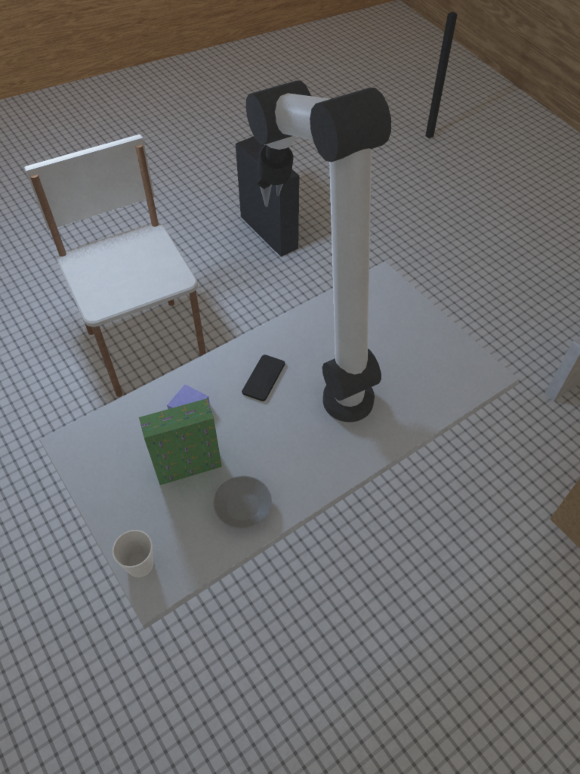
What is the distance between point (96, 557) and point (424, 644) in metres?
1.154

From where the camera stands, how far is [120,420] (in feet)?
5.832

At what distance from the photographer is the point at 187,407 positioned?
1533 mm

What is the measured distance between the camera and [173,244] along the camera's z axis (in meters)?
2.601

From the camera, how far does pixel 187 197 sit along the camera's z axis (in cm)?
349.8

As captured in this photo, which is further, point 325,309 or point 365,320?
point 325,309

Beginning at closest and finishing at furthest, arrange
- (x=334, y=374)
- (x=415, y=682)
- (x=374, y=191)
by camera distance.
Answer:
1. (x=334, y=374)
2. (x=415, y=682)
3. (x=374, y=191)

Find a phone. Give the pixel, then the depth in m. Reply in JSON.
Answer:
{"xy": [263, 378], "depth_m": 1.852}

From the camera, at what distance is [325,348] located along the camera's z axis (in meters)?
1.926

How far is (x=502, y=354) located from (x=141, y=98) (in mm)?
2734

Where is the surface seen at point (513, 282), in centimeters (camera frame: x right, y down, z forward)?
(105.8, -49.4, 312.4)

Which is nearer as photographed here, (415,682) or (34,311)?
(415,682)

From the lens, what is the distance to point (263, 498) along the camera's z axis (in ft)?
5.341

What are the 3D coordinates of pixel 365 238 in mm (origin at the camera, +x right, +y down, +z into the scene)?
(158, -311, 1387)

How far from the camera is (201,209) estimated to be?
3439 millimetres

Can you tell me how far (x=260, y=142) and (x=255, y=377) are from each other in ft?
2.142

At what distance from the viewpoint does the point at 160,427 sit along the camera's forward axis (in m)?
1.499

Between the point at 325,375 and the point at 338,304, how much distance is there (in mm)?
260

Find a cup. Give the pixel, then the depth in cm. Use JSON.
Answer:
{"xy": [134, 552], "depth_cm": 154.5}
